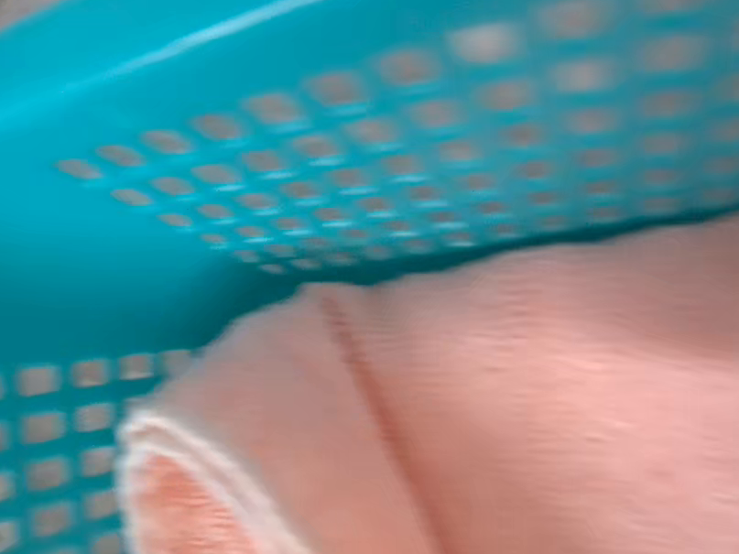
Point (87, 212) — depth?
Around 0.120 metres.

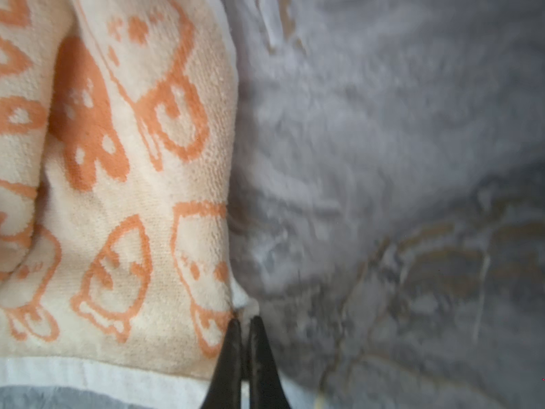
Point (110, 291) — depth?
Around 0.101 metres.

